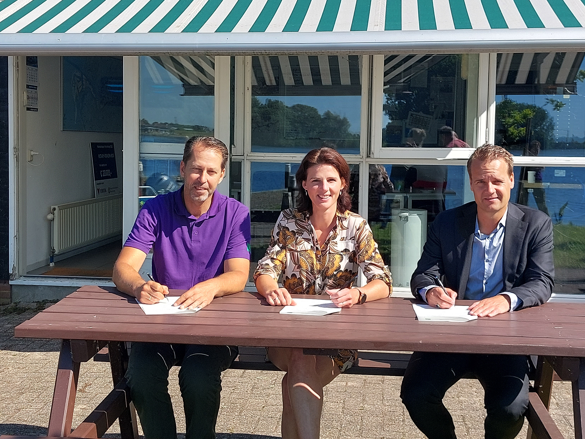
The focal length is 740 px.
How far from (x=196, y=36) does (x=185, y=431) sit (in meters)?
2.30

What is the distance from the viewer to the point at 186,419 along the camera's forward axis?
3139 mm

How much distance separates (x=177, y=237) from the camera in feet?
11.3

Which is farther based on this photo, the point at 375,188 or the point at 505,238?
the point at 375,188

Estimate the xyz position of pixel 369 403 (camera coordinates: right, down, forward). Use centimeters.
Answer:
(46, 109, 441)

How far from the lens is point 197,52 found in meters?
4.50

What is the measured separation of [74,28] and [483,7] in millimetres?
2596

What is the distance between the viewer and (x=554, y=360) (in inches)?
119

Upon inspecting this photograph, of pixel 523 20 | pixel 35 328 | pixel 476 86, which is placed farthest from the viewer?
pixel 476 86

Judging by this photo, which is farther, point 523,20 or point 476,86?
point 476,86

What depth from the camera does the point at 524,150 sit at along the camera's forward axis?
5.95m

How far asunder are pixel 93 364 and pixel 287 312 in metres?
2.58

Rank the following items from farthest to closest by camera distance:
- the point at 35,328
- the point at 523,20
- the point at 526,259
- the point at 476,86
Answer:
the point at 476,86, the point at 523,20, the point at 526,259, the point at 35,328

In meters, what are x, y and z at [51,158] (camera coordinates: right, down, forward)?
(-2.53, -0.64, 7.71)

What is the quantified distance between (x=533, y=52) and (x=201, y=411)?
3.18 m

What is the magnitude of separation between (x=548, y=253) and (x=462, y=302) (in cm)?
44

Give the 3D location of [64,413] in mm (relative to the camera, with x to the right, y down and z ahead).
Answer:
(-879, 748, 2836)

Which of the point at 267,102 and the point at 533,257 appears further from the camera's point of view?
the point at 267,102

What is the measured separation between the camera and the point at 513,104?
234 inches

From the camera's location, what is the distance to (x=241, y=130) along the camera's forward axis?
627cm

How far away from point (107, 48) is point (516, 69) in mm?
3259

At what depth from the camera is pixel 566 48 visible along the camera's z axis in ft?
14.1

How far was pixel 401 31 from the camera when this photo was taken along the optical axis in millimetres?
4335
